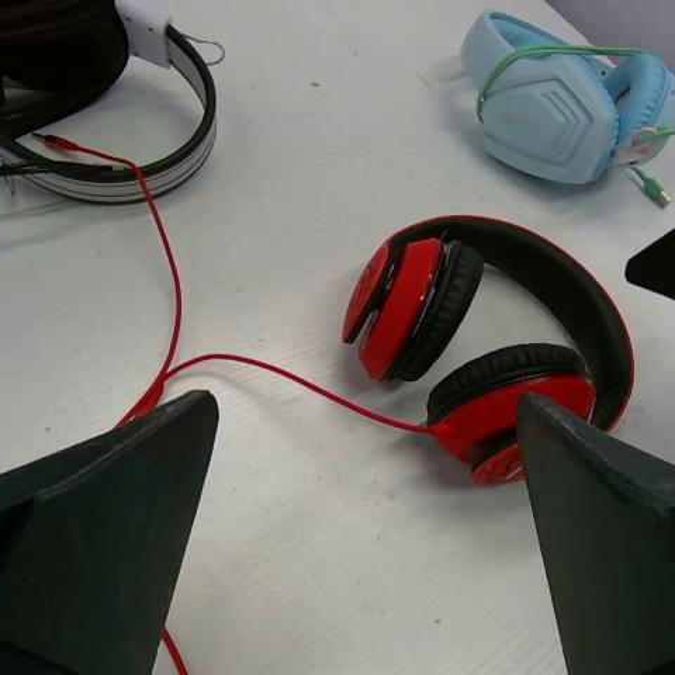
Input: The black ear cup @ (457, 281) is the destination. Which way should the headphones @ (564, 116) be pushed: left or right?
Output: left
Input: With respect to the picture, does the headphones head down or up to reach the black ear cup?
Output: down
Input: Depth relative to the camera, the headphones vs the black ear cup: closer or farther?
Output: farther
